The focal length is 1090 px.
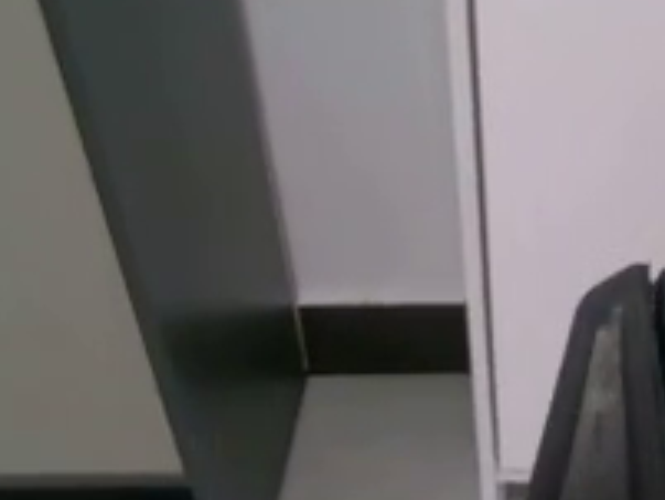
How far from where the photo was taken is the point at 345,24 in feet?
2.893

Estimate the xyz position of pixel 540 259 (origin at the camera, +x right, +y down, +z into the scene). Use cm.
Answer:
(12.0, 0.5, 61.6)

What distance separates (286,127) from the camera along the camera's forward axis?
0.941 metres

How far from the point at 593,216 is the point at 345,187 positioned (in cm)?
39.1

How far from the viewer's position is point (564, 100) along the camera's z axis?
0.561 m

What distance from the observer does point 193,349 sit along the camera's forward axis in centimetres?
75.6

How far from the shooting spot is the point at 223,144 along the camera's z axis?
2.732 ft

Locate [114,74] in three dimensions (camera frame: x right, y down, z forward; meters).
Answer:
(-0.114, -0.094, 0.641)

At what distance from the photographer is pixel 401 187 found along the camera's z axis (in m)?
0.953

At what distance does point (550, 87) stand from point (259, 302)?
16.42 inches

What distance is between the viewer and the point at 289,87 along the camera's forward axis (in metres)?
0.919

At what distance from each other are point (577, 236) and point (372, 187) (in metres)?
0.371

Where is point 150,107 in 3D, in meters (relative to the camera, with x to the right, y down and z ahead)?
(-0.103, -0.083, 0.695)

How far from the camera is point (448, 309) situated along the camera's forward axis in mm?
1008

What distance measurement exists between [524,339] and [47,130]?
28.6 cm

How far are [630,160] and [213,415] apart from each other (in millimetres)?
363

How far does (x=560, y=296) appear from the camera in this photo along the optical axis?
0.628 meters
